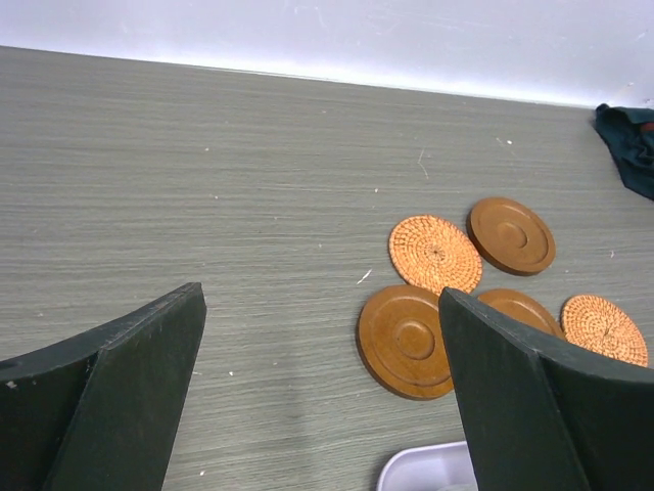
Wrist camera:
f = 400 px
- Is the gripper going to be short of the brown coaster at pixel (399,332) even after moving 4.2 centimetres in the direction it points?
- Yes
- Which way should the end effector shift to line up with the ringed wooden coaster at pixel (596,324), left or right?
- Right
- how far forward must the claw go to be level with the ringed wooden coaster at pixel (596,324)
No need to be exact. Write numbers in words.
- Thirteen centimetres
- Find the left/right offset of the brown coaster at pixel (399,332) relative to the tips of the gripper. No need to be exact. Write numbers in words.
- Seven centimetres right
